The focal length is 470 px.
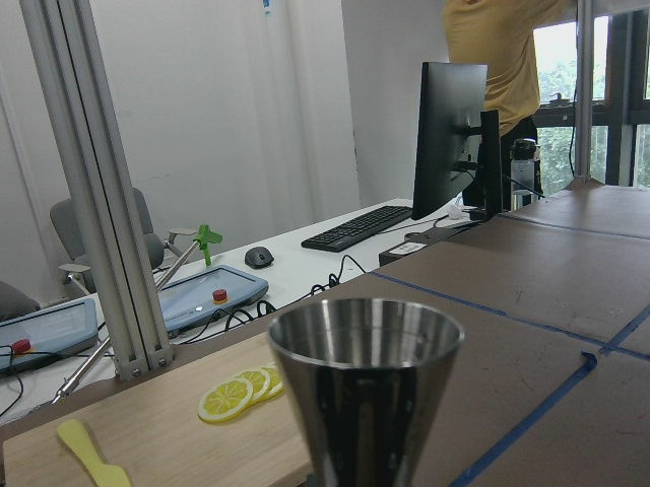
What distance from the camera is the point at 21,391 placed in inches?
31.02

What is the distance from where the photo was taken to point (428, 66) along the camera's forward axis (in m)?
0.91

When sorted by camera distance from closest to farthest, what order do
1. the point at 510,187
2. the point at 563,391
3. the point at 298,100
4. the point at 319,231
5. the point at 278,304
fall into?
the point at 563,391 < the point at 278,304 < the point at 510,187 < the point at 319,231 < the point at 298,100

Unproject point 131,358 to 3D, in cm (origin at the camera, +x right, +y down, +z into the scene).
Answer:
(-23.5, 13.7, 57.3)

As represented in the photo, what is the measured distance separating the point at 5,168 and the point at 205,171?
94.5 centimetres

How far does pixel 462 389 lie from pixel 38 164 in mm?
2260

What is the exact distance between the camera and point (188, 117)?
8.373 feet

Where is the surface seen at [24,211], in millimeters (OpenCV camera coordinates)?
(-1362, -157, 2134)

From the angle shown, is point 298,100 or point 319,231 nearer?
point 319,231

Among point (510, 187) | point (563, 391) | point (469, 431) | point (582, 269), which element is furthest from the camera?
point (510, 187)

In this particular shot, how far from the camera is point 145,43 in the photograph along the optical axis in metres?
2.36

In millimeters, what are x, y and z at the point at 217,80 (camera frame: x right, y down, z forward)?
(-597, -919, 2620)

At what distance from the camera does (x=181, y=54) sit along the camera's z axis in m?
2.48

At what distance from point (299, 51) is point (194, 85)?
598 mm

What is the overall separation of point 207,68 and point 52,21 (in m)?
2.26

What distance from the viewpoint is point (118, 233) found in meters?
0.54

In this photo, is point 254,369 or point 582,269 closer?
point 254,369

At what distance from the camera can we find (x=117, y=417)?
1.591 ft

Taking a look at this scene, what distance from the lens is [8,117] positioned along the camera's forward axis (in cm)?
203.8

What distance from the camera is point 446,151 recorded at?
1.06m

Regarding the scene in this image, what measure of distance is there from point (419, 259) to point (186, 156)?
2.01 m

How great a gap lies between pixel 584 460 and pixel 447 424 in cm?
11.4
